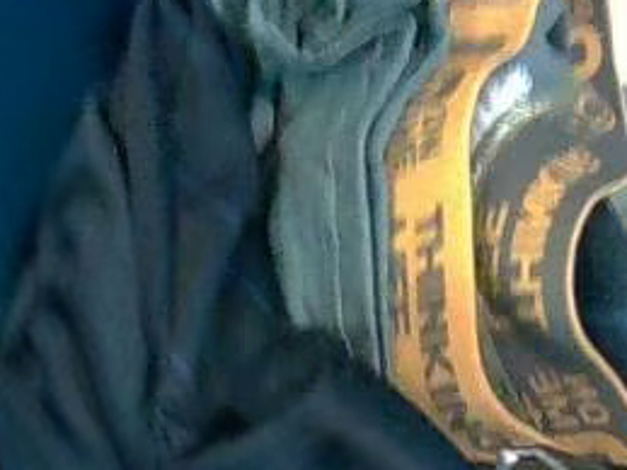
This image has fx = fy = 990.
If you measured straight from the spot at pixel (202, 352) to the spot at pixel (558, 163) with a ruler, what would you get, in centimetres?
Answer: roughly 10.8 centimetres
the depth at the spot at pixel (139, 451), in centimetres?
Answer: roughly 28.2 centimetres
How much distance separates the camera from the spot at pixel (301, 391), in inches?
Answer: roughly 10.1 inches
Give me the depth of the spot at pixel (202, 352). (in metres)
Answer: roughly 0.285 metres
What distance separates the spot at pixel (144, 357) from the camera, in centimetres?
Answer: roughly 29.5 centimetres
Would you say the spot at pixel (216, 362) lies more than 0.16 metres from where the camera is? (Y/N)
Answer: Y
